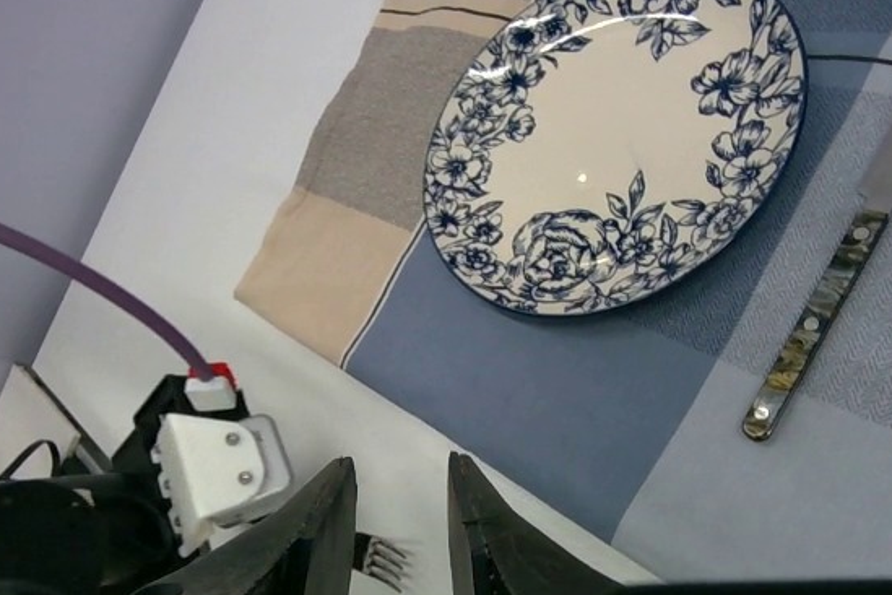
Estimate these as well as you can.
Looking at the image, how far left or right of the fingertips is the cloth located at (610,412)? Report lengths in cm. 10.2 cm right.
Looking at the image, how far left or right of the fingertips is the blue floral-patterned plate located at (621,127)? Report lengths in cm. 11.9 cm right.
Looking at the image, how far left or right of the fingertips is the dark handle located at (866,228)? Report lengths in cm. 20.4 cm right.
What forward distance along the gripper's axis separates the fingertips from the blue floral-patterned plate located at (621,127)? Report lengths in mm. About 262 mm.
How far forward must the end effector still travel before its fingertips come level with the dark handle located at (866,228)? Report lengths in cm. About 15.3 cm.
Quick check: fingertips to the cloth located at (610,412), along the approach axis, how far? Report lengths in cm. About 12.0 cm.
